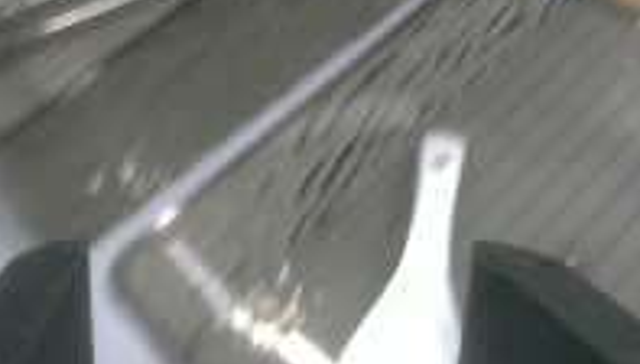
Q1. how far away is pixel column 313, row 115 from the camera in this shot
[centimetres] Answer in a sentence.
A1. Along the camera's viewing axis, pixel column 313, row 115 is 21.5 cm out.

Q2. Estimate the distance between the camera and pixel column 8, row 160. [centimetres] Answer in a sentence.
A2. The image puts pixel column 8, row 160 at a depth of 21.0 cm.

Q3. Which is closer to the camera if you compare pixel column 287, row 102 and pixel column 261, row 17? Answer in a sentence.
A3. Measured from the camera, the closer of pixel column 287, row 102 and pixel column 261, row 17 is pixel column 261, row 17.

